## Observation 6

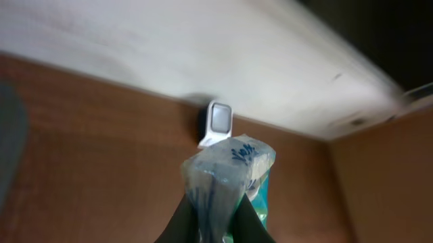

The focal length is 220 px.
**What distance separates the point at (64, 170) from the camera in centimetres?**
Measured from the camera, the point at (64, 170) is 43.0 centimetres away.

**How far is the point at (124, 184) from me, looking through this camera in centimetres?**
The depth of the point at (124, 184) is 48.9 centimetres.

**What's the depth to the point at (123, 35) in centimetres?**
The camera is separated from the point at (123, 35) by 42.7 centimetres.

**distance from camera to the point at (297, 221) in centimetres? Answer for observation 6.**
Relative to the camera, the point at (297, 221) sits at a depth of 80.5 centimetres.

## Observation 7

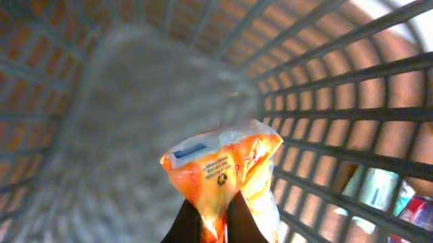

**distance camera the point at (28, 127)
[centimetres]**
Relative to the camera, the point at (28, 127) sits at a depth of 20.4 centimetres.

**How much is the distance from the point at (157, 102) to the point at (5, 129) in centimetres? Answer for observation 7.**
A straight line from the point at (157, 102) to the point at (5, 129) would be 13.9 centimetres long.

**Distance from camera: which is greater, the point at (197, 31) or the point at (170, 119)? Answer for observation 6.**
Between the point at (197, 31) and the point at (170, 119), the one lying at greater depth is the point at (170, 119).

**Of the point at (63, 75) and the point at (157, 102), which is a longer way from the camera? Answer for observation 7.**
From the camera's viewpoint, the farther of the point at (63, 75) and the point at (157, 102) is the point at (157, 102).

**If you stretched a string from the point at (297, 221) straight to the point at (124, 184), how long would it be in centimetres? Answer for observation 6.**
The point at (124, 184) lies at a distance from the point at (297, 221) of about 63.6 centimetres.

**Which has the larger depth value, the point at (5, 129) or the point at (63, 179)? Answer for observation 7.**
In terms of distance to the camera, between the point at (5, 129) and the point at (63, 179) the larger belongs to the point at (63, 179).

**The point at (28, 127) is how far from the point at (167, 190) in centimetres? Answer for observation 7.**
The point at (167, 190) and the point at (28, 127) are 16.0 centimetres apart.

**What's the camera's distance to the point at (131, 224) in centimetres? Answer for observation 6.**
From the lens, the point at (131, 224) is about 46.6 centimetres away.

